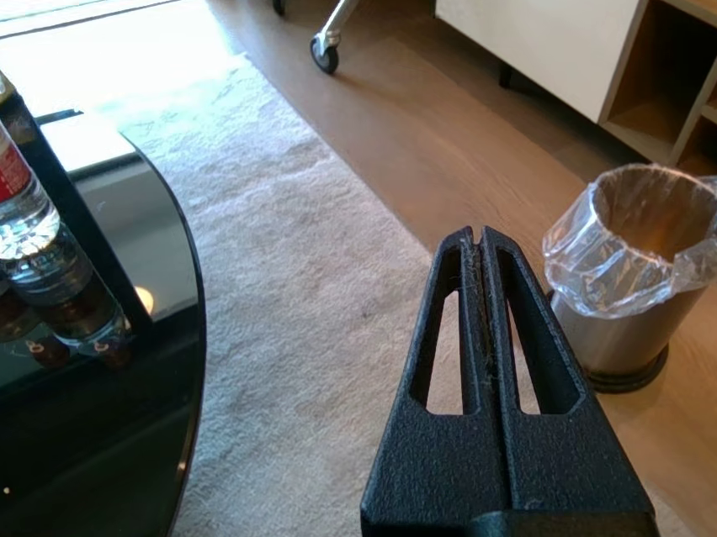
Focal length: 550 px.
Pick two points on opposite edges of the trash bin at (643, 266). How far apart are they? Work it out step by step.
Physical size ≈ 21.3 cm
Edge pixels: (568, 210), (693, 304)
Size in pixels = √((693 − 568)² + (304 − 210)²) = 156 px
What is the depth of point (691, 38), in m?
1.116
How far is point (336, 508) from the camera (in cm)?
76.5
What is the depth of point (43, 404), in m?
0.387
